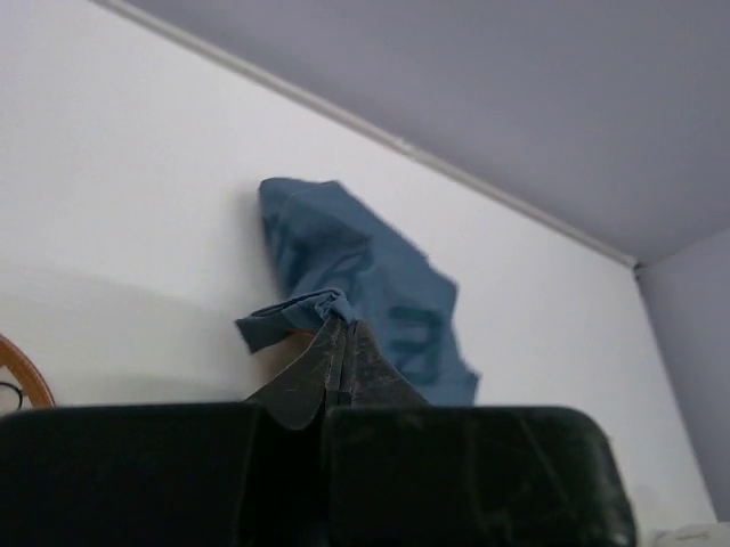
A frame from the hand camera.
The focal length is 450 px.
**is the spot at (262, 147) further away than 80 centimeters from cam
Yes or no?**
No

**Would you say the spot at (361, 296) sits under 65 centimeters away from the camera? Yes or no?**
Yes

**The spot at (610, 352) to the spot at (187, 16), how far, in cm?**
Roughly 68.2 centimeters.

**What's the camera depth reading for the spot at (219, 195), in cm?**
The depth is 40.2 centimeters.

**Which is at less depth: the spot at (610, 352) or the spot at (187, 16)?**
Looks like the spot at (187, 16).

**depth of the spot at (388, 65)
Use cm.**
51.5 centimeters or so.

**What's the range from the camera to the spot at (540, 143), in cm?**
I'd estimate 60.0 centimeters.

